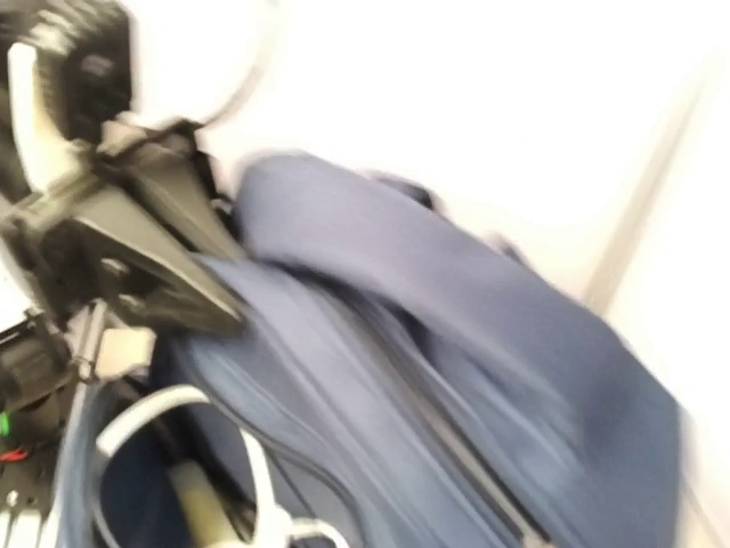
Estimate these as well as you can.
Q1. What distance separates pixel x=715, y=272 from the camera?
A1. 66.3 centimetres

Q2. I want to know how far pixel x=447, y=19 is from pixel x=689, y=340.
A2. 50.4 centimetres

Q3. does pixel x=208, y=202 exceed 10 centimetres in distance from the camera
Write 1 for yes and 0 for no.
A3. 1

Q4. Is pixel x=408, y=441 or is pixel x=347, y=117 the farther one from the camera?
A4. Pixel x=347, y=117

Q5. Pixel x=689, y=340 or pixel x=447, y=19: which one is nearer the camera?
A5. Pixel x=447, y=19

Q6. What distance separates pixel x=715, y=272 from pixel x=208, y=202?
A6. 67.1 centimetres

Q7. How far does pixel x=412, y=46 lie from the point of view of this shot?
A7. 61.0 centimetres

